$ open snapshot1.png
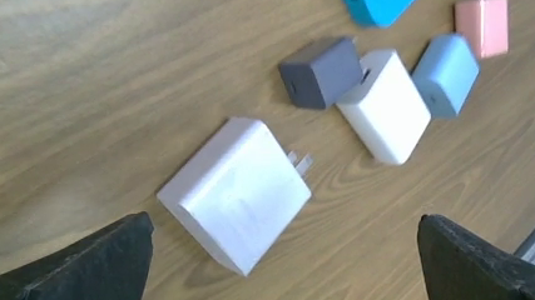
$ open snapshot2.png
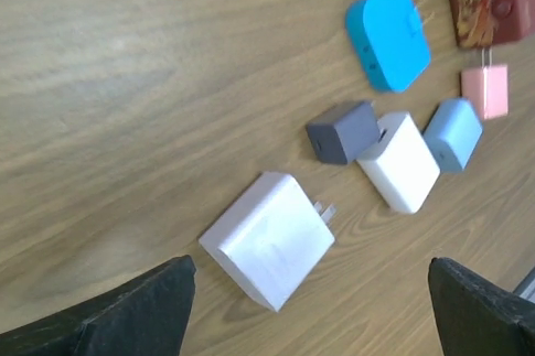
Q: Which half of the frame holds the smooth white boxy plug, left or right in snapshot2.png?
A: Right
